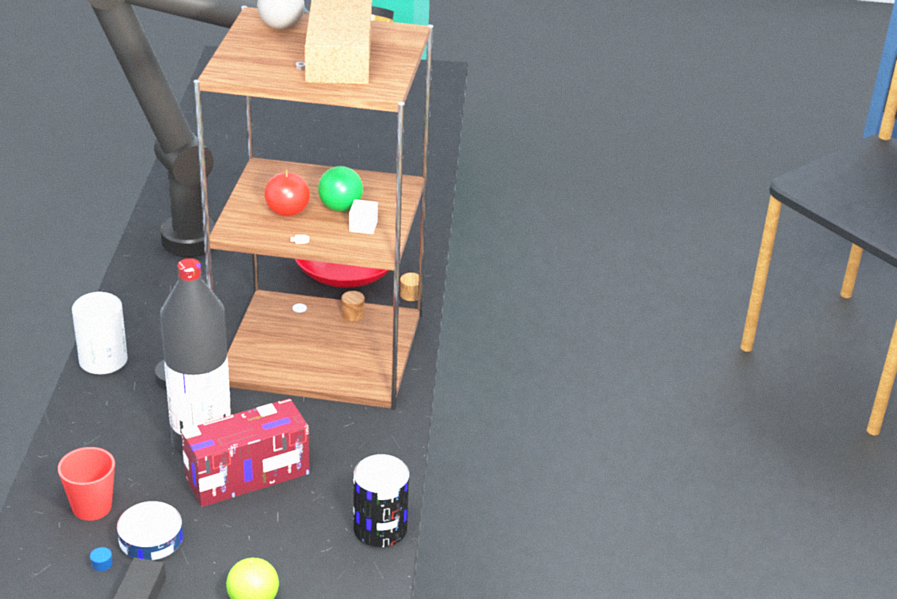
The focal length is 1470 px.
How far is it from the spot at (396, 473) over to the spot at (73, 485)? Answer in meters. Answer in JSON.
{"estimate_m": 0.43}
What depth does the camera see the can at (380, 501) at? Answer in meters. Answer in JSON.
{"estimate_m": 1.94}
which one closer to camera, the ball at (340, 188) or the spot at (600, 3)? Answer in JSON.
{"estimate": "ball at (340, 188)"}
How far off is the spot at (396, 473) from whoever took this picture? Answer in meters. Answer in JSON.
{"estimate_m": 1.96}
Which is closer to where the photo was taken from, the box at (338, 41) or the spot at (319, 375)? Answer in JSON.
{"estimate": "box at (338, 41)"}
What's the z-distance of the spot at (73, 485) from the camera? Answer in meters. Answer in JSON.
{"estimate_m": 1.97}
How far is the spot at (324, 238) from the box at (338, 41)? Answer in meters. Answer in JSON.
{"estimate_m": 0.31}
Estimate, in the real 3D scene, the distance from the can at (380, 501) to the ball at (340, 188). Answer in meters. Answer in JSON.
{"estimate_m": 0.48}
